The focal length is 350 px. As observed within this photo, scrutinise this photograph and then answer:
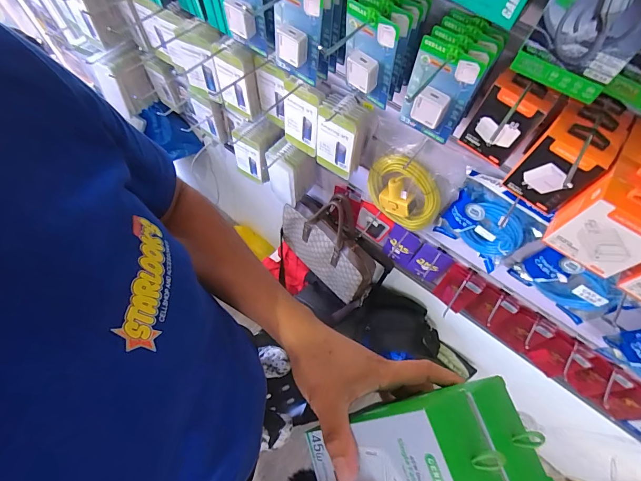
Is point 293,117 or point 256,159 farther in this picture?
point 256,159

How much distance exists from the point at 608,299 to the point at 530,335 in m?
0.208

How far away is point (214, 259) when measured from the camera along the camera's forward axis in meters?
0.399

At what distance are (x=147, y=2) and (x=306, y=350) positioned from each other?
82.6cm

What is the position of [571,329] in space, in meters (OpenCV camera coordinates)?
(0.551, 0.194, 0.772)

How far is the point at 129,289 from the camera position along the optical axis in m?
0.214

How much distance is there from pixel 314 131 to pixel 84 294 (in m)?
0.640

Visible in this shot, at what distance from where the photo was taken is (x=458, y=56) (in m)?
0.427

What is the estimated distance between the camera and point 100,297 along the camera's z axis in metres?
0.195

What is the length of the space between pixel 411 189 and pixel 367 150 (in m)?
0.130

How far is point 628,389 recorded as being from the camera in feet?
2.548

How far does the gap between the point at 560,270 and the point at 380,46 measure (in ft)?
1.700

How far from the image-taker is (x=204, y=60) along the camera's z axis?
29.96 inches

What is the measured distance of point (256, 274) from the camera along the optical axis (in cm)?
39.2

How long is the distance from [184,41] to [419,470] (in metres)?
0.835

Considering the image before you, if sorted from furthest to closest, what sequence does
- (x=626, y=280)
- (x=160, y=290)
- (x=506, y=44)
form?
(x=506, y=44) → (x=626, y=280) → (x=160, y=290)

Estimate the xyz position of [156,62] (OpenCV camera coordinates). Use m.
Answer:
(-0.426, -0.463, 0.916)

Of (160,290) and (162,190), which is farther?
(162,190)

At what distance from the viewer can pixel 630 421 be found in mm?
828

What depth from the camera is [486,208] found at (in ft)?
2.170

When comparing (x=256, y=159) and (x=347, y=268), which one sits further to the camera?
(x=347, y=268)

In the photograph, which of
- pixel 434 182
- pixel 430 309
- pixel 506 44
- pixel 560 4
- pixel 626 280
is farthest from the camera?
pixel 430 309

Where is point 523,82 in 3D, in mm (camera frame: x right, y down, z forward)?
(244, -190, 424)
